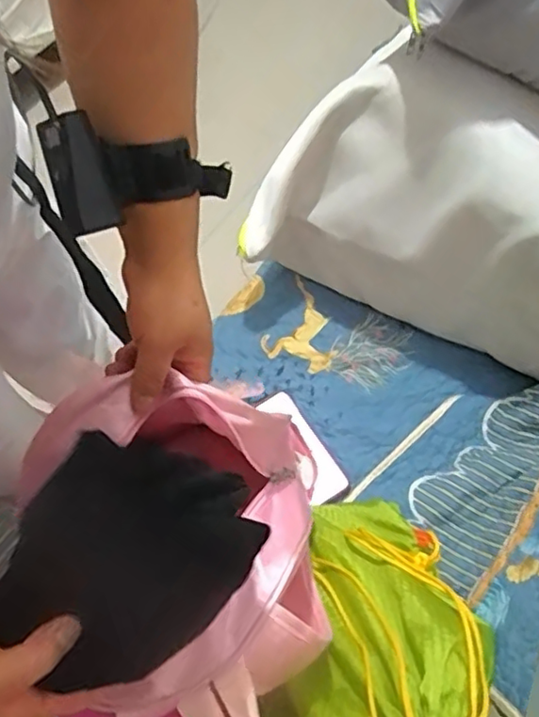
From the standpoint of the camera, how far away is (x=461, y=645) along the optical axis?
0.514m

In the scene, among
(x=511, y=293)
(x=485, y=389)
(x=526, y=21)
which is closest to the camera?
(x=526, y=21)

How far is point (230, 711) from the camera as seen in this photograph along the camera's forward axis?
16.15 inches

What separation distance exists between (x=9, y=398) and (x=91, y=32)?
494 millimetres

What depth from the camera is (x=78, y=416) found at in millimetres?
443

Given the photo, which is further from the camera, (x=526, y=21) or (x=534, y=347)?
(x=534, y=347)

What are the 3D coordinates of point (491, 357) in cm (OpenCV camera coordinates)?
(31.0, -0.1, 82.9)

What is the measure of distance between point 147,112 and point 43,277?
14.90 inches

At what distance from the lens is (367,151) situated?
75.7cm

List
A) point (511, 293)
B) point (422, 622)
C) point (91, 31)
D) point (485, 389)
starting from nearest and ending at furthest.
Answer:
1. point (91, 31)
2. point (422, 622)
3. point (511, 293)
4. point (485, 389)

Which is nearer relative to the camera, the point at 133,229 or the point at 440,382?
the point at 133,229

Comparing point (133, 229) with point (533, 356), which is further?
point (533, 356)

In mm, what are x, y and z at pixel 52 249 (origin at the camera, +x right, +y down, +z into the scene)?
(-236, -118, 706)

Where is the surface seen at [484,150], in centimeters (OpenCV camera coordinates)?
(24.7, -23.6, 68.9)

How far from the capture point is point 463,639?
0.514m

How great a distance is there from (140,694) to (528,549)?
1.442 ft

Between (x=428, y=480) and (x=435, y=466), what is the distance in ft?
0.112

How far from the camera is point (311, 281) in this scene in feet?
3.039

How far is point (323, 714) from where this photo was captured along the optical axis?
0.476 meters

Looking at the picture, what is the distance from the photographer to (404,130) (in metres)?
0.730

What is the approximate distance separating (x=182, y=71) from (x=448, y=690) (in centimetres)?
50.1

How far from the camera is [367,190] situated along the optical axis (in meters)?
0.765

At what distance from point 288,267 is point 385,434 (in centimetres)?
29.7
